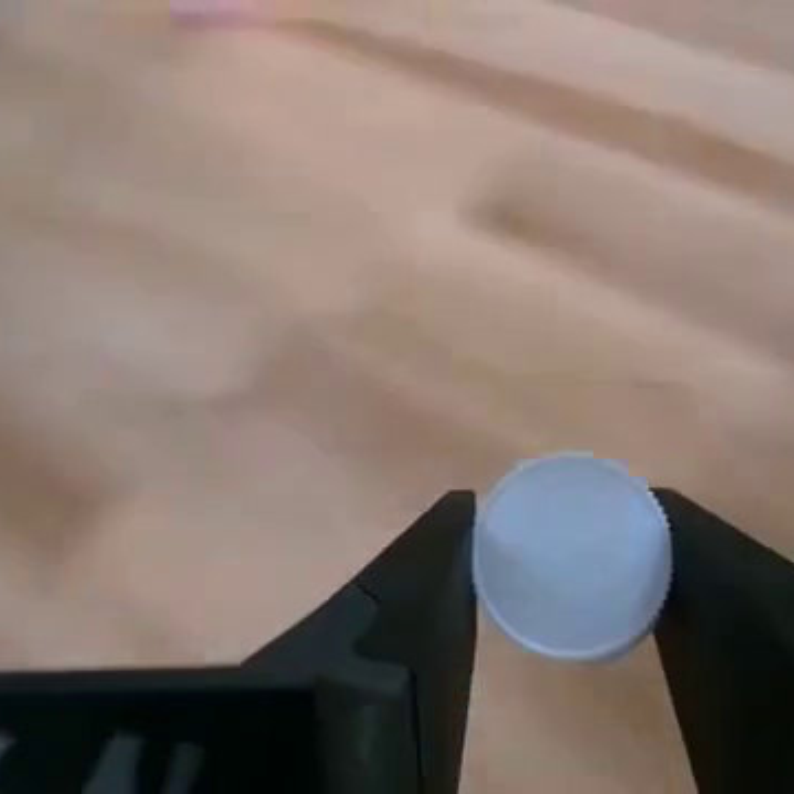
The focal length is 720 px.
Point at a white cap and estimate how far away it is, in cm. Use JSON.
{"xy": [572, 552], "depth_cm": 8.9}
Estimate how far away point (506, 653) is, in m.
0.20
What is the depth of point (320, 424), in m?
0.23
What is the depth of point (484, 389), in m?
0.22
